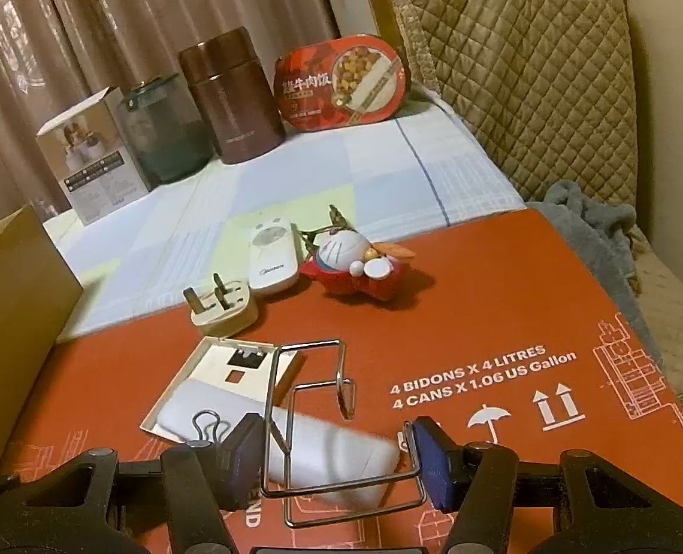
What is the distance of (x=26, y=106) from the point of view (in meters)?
1.342

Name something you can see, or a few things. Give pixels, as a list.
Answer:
- wire rack (268, 443)

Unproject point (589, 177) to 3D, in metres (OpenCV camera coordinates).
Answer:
(0.460, -0.194, 0.730)

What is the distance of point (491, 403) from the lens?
0.222m

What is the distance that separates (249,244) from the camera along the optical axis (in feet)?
1.341

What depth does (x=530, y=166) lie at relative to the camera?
72.4cm

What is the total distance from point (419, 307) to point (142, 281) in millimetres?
307

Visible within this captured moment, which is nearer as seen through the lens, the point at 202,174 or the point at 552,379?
the point at 552,379

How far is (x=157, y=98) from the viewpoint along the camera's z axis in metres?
0.609

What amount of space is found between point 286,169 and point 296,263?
0.250 meters

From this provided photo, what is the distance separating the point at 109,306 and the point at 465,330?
14.25 inches

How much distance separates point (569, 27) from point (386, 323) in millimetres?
653

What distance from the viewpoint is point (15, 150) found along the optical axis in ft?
4.676

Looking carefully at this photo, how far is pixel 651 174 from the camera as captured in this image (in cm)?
76.0

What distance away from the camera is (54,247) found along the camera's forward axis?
44.1 cm

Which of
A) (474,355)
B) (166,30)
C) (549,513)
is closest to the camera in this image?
(549,513)

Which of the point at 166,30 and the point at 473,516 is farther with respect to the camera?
the point at 166,30

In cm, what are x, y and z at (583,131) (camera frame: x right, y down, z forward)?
(43.0, -26.9, 68.8)
